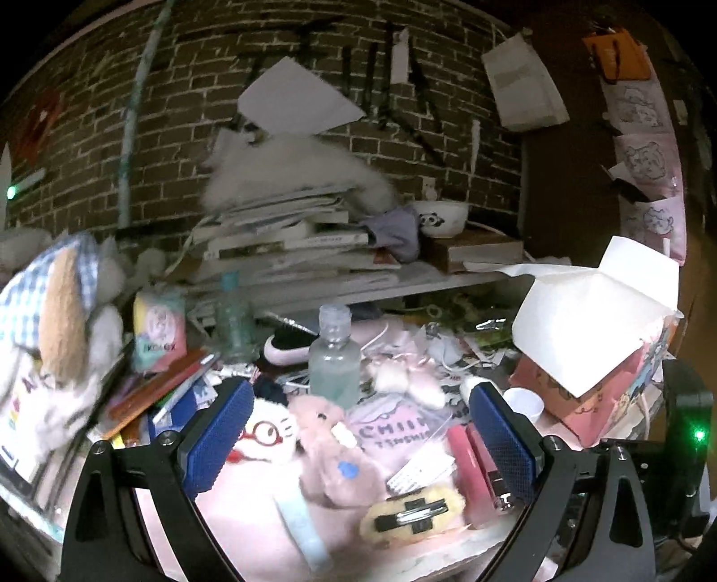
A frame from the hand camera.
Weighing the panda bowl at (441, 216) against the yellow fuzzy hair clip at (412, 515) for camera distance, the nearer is the yellow fuzzy hair clip.
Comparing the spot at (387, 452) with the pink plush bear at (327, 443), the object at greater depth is the spot at (387, 452).
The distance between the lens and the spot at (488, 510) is 13.7 cm.
